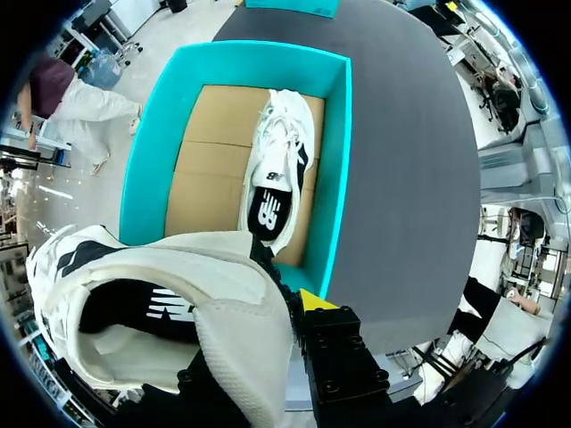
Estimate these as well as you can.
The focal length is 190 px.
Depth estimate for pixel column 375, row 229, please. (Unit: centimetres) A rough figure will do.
approximately 37cm
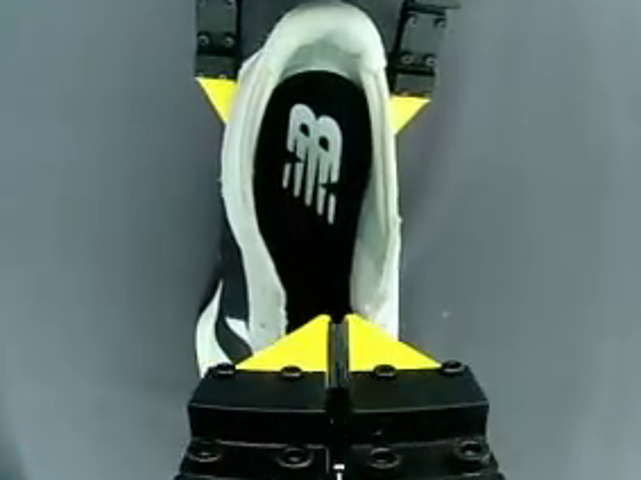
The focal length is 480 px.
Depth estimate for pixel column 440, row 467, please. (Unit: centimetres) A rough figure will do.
approximately 7cm
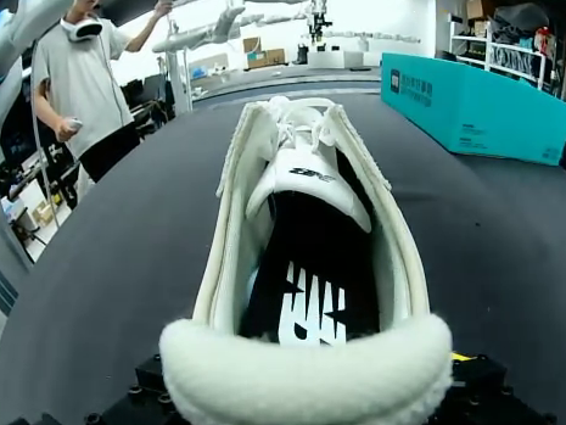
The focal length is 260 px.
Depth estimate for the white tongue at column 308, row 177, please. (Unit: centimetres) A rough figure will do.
approximately 11cm
